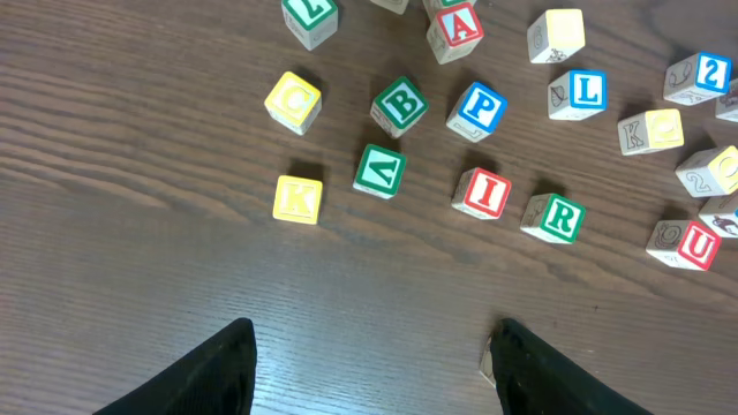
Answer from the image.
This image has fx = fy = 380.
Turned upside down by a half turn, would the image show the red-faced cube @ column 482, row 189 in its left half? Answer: Yes
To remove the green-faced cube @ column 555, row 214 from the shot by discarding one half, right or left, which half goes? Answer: Right
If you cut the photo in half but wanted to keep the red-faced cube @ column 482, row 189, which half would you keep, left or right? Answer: Right
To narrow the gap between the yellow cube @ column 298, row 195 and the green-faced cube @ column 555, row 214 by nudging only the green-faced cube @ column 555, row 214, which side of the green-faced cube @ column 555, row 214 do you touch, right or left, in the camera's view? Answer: Right
